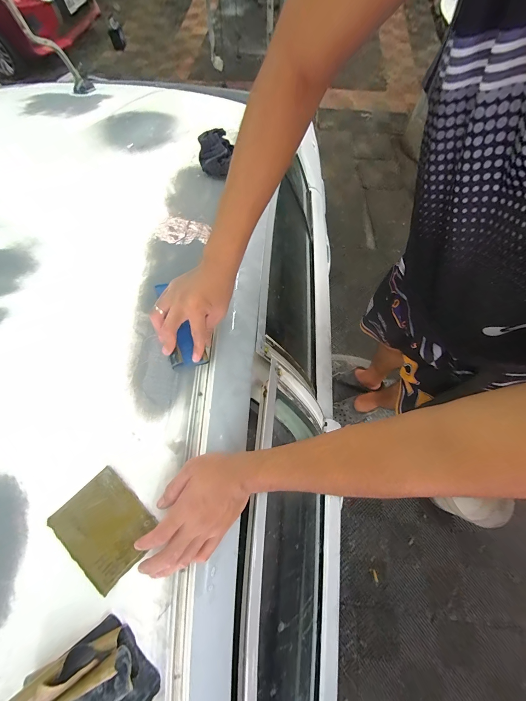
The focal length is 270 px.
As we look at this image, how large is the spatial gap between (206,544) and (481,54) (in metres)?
0.501

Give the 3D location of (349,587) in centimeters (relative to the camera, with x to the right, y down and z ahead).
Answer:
(45.7, 124.8, 141.3)

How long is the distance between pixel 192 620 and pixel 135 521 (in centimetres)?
13.7

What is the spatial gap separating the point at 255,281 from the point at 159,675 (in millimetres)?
573

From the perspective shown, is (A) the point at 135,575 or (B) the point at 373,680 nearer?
(A) the point at 135,575

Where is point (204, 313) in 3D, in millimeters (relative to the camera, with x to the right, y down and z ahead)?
(-83, -52, 383)

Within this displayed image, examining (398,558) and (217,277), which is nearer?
(217,277)

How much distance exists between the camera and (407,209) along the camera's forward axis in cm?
233.5

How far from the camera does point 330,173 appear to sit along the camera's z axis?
2.204 metres

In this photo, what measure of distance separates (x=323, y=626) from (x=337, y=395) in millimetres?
766

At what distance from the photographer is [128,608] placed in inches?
12.83

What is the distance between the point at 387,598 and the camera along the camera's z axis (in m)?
1.409

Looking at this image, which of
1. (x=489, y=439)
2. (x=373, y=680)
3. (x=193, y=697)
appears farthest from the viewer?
(x=373, y=680)

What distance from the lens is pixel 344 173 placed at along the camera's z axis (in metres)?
2.242

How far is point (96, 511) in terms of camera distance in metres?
0.351

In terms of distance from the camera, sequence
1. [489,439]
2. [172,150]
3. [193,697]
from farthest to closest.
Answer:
[172,150], [193,697], [489,439]

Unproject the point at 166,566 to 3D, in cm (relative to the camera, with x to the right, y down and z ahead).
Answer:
(-11.2, 25.0, 31.0)

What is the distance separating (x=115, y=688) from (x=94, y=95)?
3.935 feet

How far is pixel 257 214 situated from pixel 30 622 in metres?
0.570

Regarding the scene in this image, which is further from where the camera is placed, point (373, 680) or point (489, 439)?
point (373, 680)

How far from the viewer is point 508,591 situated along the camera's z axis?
4.453ft

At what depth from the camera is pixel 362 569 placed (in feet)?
4.697

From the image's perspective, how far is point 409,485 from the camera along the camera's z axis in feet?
0.749
